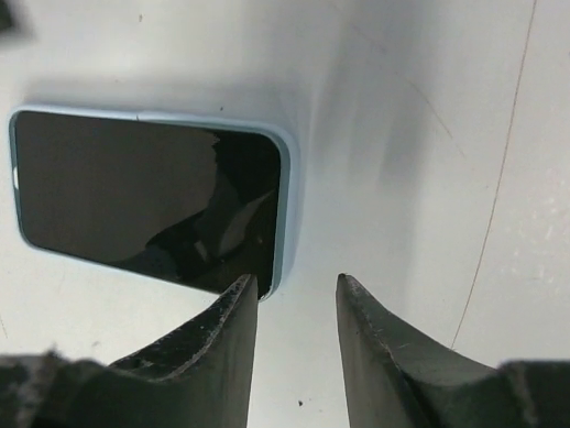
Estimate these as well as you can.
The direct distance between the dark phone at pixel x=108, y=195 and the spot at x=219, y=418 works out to one hundred fifty-seven millimetres.
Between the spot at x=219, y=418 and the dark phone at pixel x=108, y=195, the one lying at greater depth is the dark phone at pixel x=108, y=195.
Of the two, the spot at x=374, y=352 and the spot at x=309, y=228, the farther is the spot at x=309, y=228.
